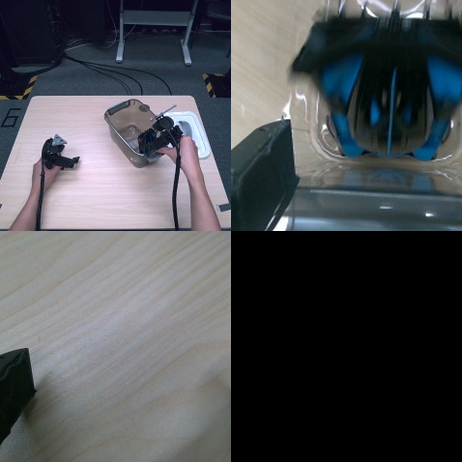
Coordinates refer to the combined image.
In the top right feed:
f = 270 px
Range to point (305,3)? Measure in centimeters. about 25.8 centimeters
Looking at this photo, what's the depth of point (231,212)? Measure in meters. about 0.067 meters
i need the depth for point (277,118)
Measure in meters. about 0.242 meters
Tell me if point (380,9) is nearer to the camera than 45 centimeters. yes
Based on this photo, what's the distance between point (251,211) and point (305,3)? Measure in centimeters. about 22.8 centimeters
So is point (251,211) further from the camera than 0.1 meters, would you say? no
